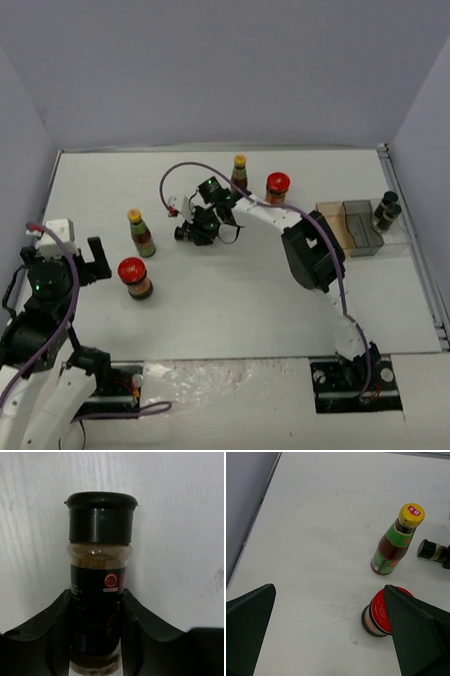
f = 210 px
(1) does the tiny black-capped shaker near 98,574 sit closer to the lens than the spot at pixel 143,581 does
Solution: yes
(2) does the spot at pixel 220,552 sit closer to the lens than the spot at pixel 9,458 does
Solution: no
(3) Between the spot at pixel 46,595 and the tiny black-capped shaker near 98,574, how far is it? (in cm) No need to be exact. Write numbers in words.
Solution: six centimetres
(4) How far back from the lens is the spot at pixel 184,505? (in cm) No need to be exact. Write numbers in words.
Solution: fifteen centimetres
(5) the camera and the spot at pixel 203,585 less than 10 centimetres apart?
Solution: no
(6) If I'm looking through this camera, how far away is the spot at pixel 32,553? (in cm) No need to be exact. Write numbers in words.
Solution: fourteen centimetres
